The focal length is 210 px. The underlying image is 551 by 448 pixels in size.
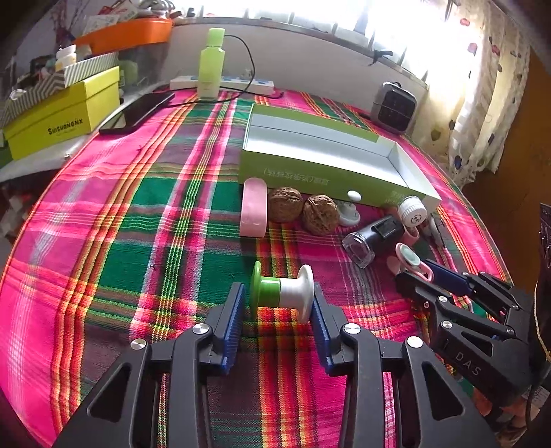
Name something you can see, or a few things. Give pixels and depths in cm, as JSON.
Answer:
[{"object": "green-and-white spool", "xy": [280, 293], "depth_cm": 10.6}, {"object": "pink case", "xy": [253, 212], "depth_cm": 14.4}]

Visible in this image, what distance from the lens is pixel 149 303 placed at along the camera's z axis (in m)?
0.110

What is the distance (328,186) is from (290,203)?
0.058 metres

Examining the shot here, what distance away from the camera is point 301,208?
15.8cm

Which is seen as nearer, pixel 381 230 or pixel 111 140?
pixel 381 230

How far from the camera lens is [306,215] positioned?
0.523 ft

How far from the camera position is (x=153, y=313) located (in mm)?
106

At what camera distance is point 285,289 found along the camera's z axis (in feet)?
0.351

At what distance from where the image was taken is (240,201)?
17.9 cm

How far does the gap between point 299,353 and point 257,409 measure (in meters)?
0.042

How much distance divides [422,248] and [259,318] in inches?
7.43

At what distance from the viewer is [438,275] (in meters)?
0.144

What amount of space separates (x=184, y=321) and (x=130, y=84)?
59.4cm

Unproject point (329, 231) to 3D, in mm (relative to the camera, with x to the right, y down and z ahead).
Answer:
(42, -2, 163)

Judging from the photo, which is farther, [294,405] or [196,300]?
[196,300]

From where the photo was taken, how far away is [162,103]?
279mm

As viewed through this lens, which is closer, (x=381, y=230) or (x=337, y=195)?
(x=381, y=230)

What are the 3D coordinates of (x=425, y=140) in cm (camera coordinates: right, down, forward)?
(59.3, -37.1, 62.2)
